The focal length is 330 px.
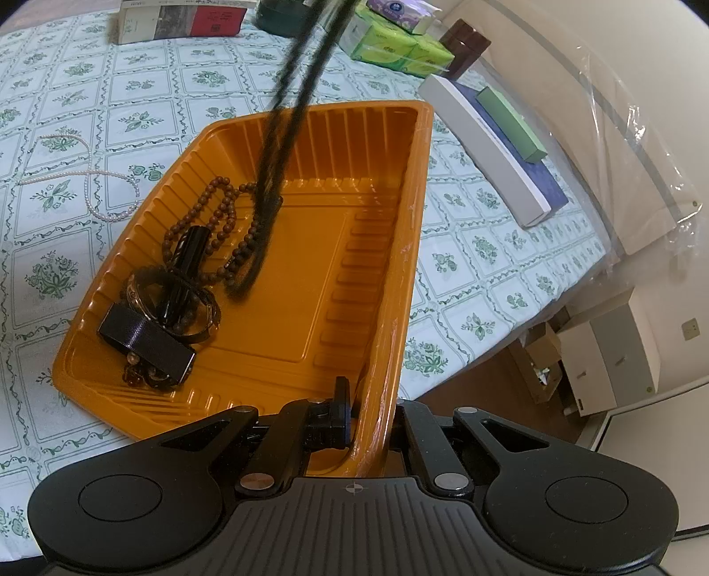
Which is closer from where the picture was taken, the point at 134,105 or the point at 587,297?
the point at 134,105

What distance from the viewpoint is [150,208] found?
0.213 meters

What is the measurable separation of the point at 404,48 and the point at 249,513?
2.472ft

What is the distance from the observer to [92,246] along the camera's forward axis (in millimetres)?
202

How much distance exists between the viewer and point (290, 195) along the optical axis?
26.4cm

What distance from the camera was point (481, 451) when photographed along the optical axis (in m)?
0.065

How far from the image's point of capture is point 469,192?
490 mm

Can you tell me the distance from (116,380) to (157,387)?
0.032m

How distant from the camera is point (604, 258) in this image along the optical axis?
0.829 m

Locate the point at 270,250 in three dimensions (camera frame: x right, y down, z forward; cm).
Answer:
(-6.1, -4.1, 23.5)

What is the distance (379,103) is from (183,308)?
205 mm

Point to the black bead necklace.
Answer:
(284, 146)

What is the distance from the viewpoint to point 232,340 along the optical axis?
20.1 cm

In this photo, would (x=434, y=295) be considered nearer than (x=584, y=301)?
Yes

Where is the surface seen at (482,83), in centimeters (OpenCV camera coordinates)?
(45.9, -79.5, 91.6)

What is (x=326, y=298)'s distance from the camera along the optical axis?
20.5cm

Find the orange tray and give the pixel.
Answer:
[381, 284]

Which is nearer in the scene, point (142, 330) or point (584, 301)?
point (142, 330)

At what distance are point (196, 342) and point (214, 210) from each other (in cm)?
12.3
